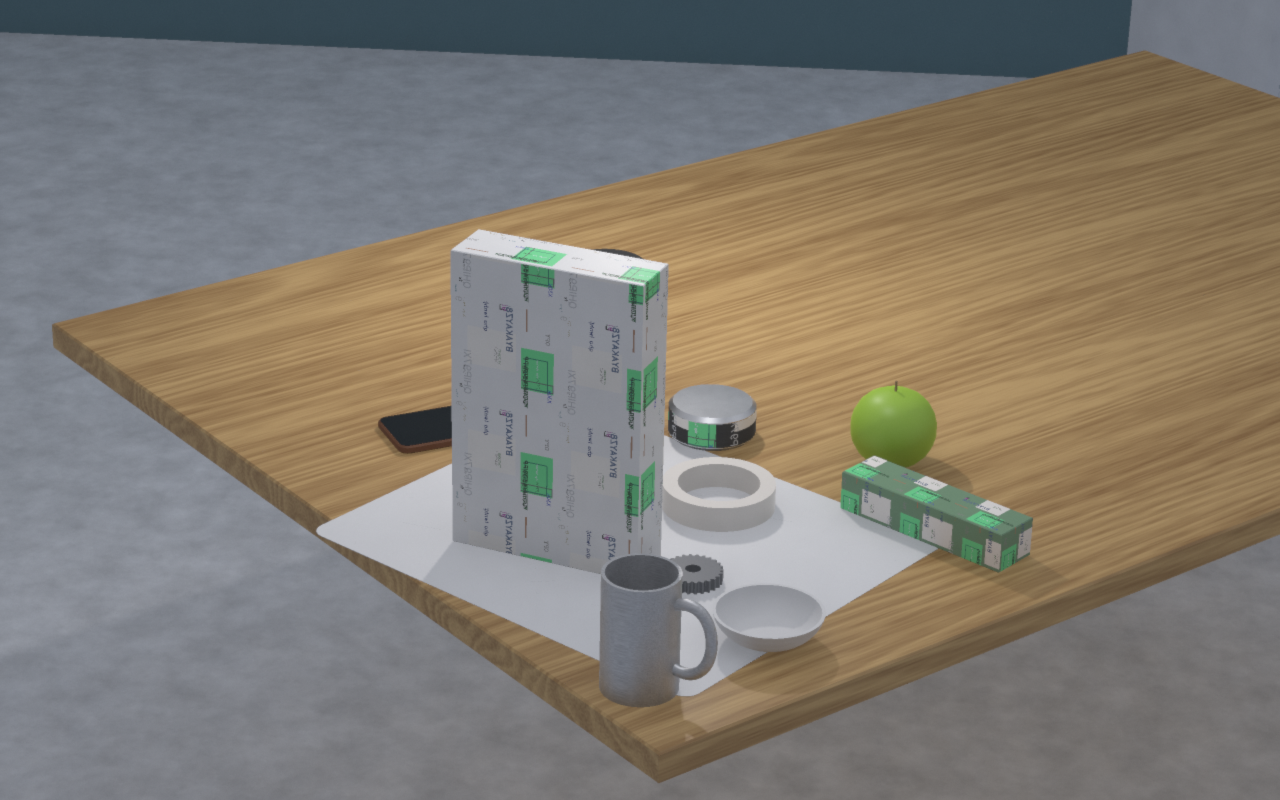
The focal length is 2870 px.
Q1. What's the camera's distance to pixel column 557, row 293? Reply in plain English.
A1. Along the camera's viewing axis, pixel column 557, row 293 is 242 centimetres out.

Q2. Depth reading at pixel column 402, row 374? Reply in plain English.
A2. Measured from the camera, pixel column 402, row 374 is 289 centimetres away.

Q3. Would you say the can at pixel column 712, row 417 lies more than 110 centimetres from where the camera is? (yes/no)
A3. yes

